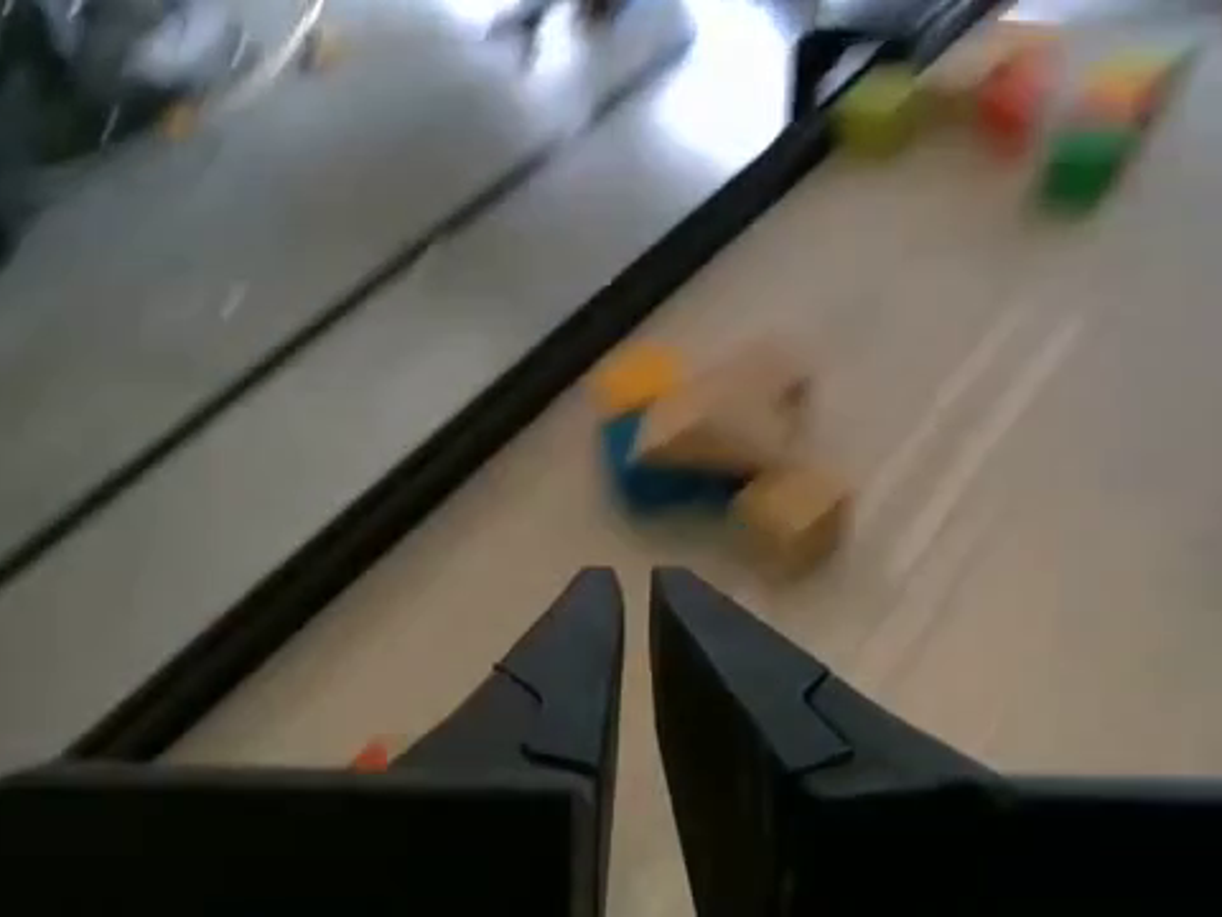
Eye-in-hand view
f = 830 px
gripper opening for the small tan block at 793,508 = 1.7 inches
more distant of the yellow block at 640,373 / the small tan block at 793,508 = The yellow block
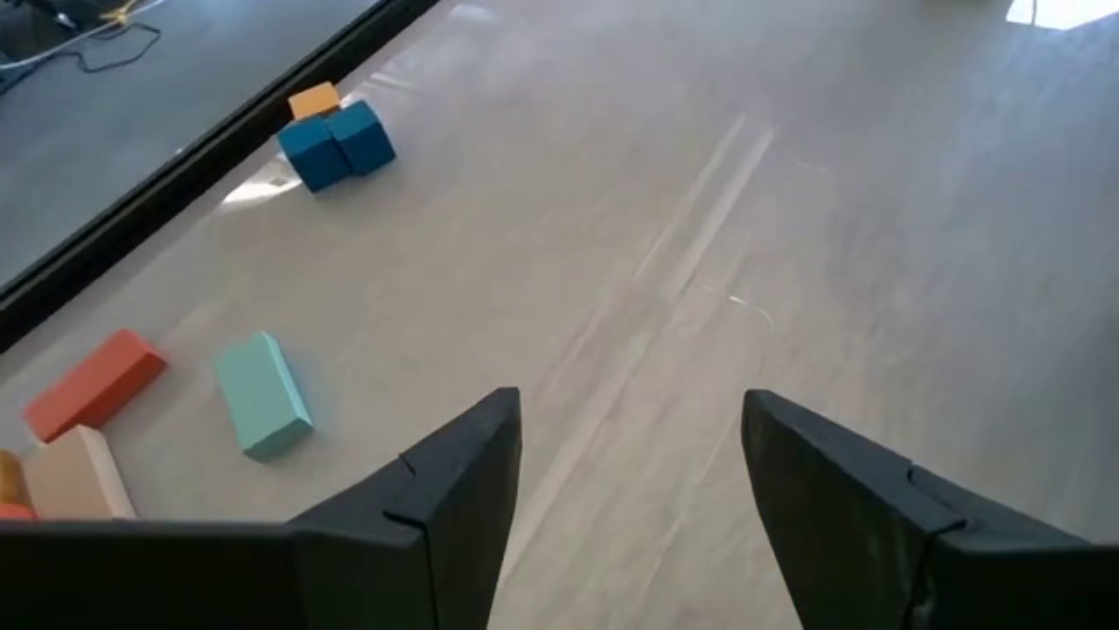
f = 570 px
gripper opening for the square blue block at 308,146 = 1.2 inches
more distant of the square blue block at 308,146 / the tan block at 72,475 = The square blue block
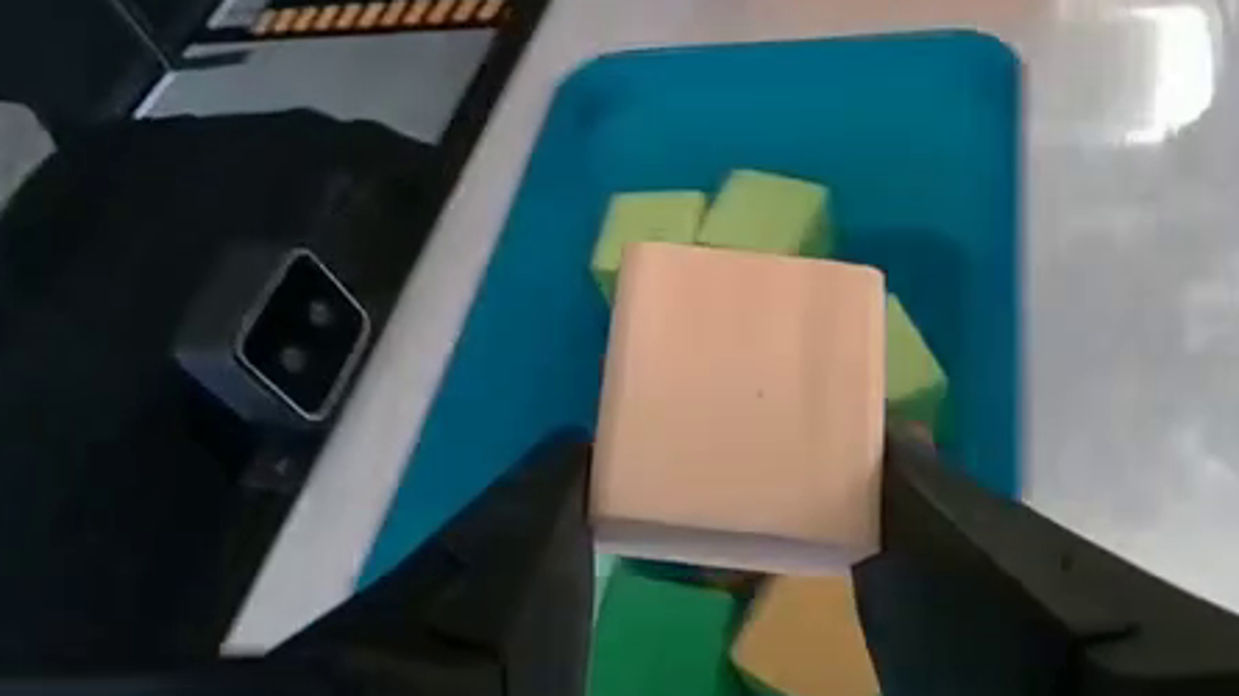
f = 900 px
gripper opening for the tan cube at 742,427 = 1.2 inches
